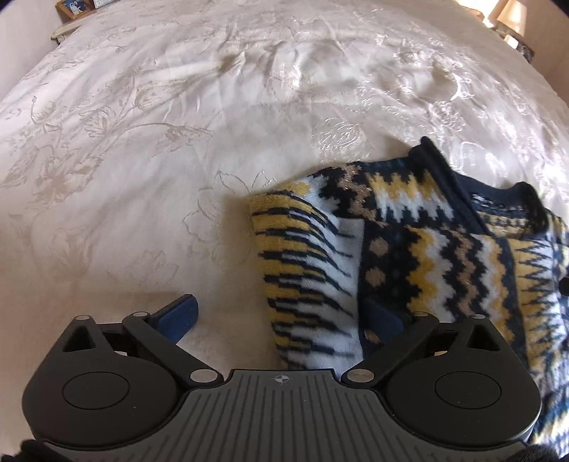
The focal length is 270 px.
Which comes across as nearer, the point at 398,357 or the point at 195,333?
the point at 398,357

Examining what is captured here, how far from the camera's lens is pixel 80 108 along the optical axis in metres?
0.195

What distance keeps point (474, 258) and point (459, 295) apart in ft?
0.114

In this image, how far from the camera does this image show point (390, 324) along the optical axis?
0.099m

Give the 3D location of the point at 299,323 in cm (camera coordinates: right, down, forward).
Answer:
(0.8, 4.3, 12.6)

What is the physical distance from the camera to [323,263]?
0.140m

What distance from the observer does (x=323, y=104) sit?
21.9 cm

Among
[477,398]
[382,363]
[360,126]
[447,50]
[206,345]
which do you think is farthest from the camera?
[447,50]

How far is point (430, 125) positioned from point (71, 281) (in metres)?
0.340

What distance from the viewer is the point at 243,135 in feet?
0.618

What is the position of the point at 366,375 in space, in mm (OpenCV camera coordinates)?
(22, 36, 60)

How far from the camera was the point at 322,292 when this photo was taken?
131 millimetres

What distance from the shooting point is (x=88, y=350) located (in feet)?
0.194

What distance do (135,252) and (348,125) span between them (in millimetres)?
189

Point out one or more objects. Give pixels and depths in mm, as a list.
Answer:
- small knit sweater (420, 248): 154 mm
- cream embroidered bedspread (177, 141): 180 mm

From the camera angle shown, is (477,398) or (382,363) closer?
(477,398)

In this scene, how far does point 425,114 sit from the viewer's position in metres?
0.243

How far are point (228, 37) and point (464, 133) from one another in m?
0.323
